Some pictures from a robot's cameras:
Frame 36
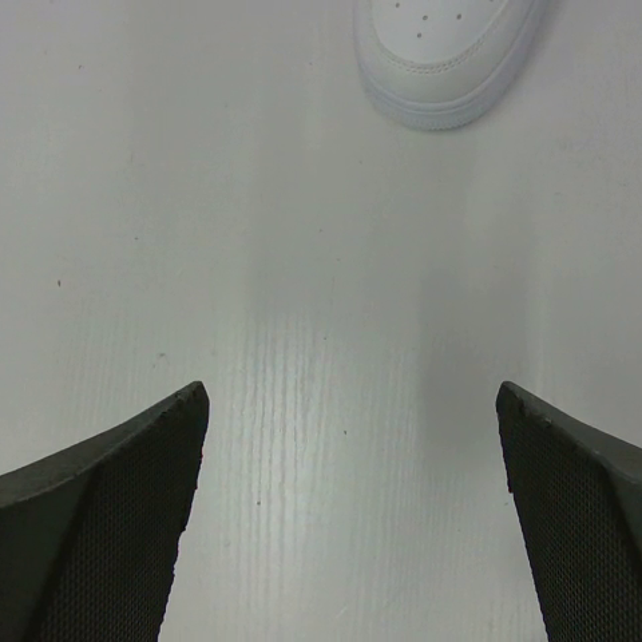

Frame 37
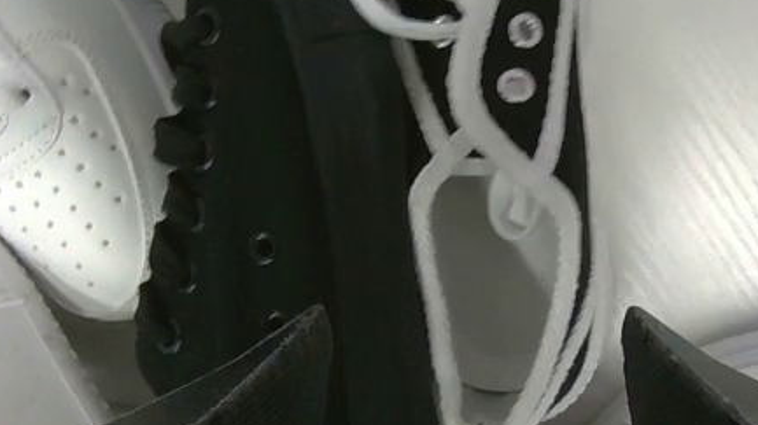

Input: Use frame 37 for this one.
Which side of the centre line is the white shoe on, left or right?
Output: left
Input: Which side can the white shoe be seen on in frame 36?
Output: right
